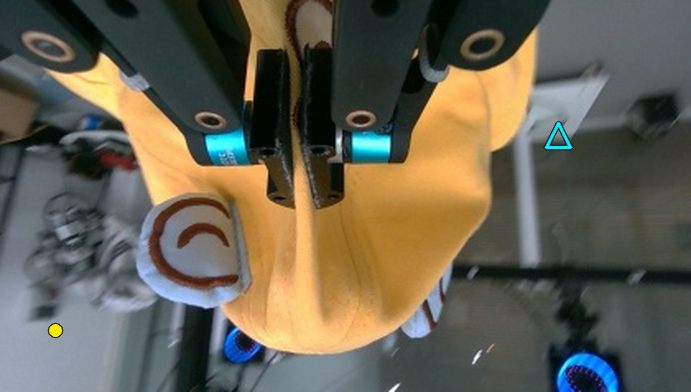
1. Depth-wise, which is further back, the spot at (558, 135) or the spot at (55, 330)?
The spot at (55, 330).
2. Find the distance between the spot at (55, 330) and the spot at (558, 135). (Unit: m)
Approx. 3.91 m.
